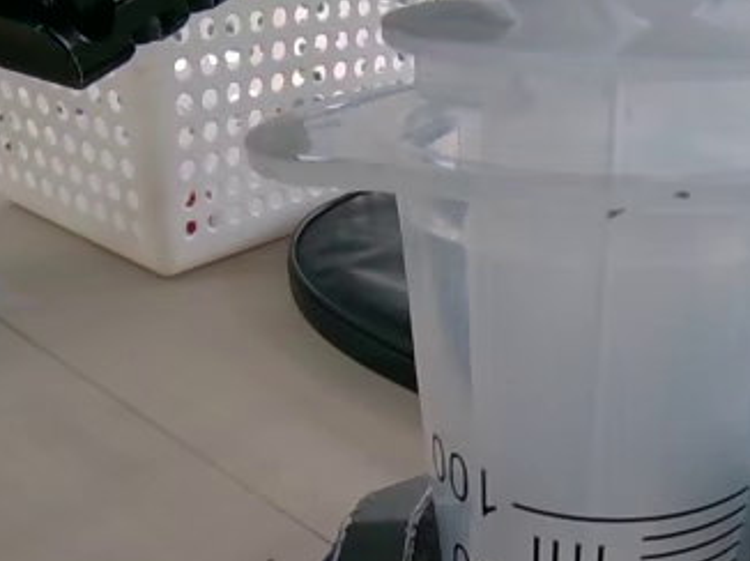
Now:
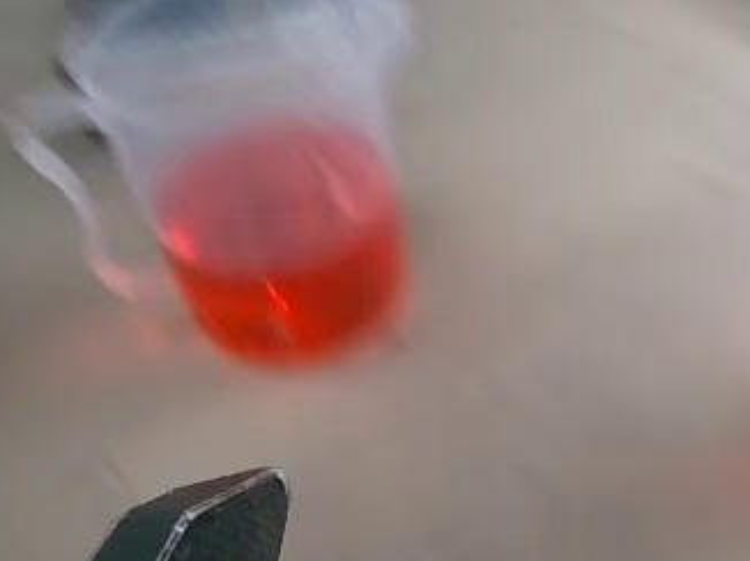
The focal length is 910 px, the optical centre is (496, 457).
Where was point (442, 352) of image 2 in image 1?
out of view
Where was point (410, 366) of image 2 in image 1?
out of view
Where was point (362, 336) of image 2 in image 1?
out of view
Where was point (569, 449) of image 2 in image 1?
out of view
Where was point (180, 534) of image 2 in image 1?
on the gripper
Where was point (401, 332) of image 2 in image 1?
out of view
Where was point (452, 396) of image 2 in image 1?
out of view
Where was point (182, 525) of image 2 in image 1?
on the gripper
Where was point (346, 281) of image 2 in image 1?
out of view
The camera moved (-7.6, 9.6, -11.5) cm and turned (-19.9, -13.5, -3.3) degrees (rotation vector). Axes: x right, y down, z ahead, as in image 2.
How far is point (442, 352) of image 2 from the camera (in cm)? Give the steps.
Match in image 1: out of view, so can't triangulate
Estimated depth: about 31.6 cm
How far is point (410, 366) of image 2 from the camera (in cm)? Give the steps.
Match in image 1: out of view, so can't triangulate
Estimated depth: about 31.3 cm
